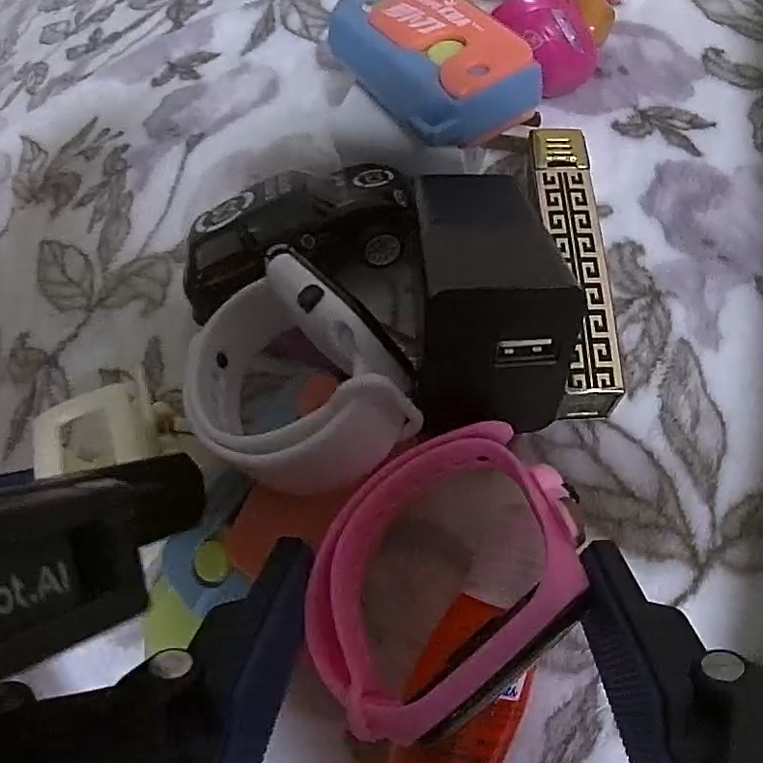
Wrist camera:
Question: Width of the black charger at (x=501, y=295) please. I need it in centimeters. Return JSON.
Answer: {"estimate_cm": 3.0}

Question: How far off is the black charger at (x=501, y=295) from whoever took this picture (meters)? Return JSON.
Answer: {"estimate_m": 0.105}

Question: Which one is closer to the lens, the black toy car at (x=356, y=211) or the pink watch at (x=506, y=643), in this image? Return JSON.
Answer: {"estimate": "pink watch"}

